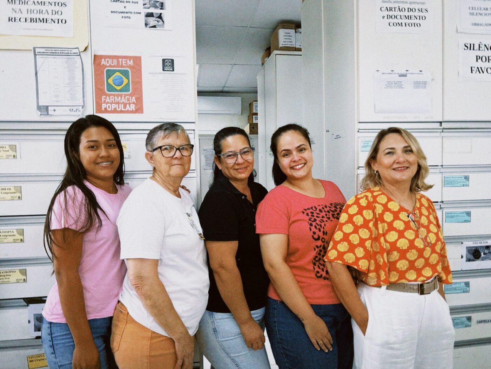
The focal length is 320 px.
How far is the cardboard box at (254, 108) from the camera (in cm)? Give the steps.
Endpoints: (253, 100), (253, 114)
True size ≈ 23.2 cm
Apparent size = 114 − 100 = 14 px
Depth = focal length × true size / apparent size = 320 × 23.2 / 14 = 530.3 cm
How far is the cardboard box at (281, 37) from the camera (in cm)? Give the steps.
Endpoints: (283, 22), (283, 50)
True size ≈ 29.3 cm
Apparent size = 50 − 22 = 28 px
Depth = focal length × true size / apparent size = 320 × 29.3 / 28 = 334.9 cm
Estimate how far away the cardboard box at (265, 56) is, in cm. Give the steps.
Endpoints: (270, 47), (261, 63)
True size ≈ 21.6 cm
Apparent size = √((270 − 261)² + (63 − 47)²) = 18 px
Depth = focal length × true size / apparent size = 320 × 21.6 / 18 = 384.0 cm
